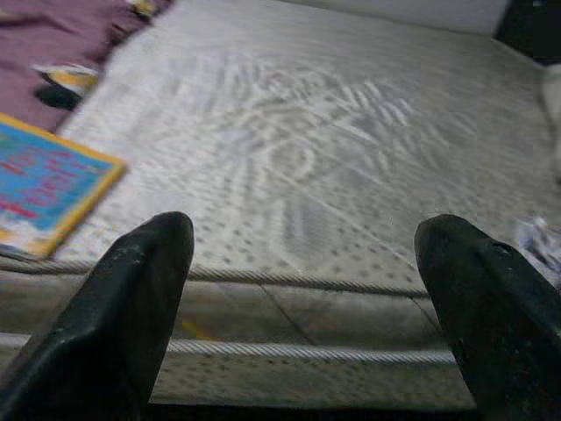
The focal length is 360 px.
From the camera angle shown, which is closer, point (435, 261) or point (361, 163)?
point (435, 261)

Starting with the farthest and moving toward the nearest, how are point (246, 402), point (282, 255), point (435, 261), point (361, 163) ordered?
point (361, 163) > point (246, 402) > point (282, 255) > point (435, 261)

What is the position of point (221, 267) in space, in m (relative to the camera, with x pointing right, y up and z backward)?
(-0.056, -0.051, -0.326)

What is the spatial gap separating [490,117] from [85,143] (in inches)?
29.05

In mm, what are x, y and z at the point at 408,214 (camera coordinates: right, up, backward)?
(149, -3, -424)

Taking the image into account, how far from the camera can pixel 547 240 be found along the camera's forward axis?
1.278 ft

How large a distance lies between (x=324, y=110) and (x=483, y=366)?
0.58 m

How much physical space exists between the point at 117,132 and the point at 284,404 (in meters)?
0.40

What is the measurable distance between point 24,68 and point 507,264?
2.071ft

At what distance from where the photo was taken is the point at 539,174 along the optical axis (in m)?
0.57

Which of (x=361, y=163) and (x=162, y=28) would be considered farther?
(x=162, y=28)

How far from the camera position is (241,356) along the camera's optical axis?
33.3cm

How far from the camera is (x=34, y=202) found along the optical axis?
0.34 m

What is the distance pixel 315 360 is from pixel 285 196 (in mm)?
179

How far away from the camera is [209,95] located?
0.59m

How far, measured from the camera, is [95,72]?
1.837ft

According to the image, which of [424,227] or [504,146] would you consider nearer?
[424,227]

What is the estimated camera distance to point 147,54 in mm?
688

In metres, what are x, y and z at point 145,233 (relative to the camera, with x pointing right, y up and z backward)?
(-0.030, -0.005, -0.078)

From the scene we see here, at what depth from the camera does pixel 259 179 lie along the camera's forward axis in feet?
1.43

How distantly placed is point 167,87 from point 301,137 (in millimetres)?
248

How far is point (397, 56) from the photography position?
0.96 meters

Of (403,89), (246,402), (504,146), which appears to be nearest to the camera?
(246,402)
